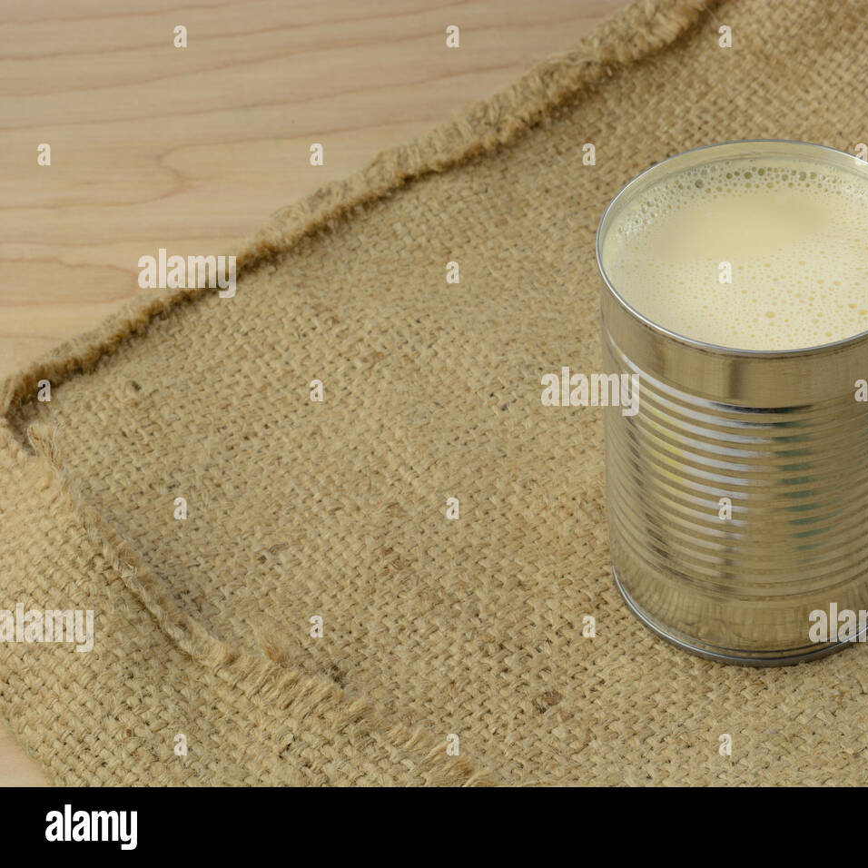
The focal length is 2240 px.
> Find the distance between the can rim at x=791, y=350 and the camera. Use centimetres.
~48 cm
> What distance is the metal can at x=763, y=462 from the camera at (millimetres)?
~498 mm
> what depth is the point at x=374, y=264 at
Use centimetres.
~66 cm
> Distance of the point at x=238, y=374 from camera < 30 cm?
no
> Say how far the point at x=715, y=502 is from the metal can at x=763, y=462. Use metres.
~0.02 m
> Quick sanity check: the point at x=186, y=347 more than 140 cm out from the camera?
no
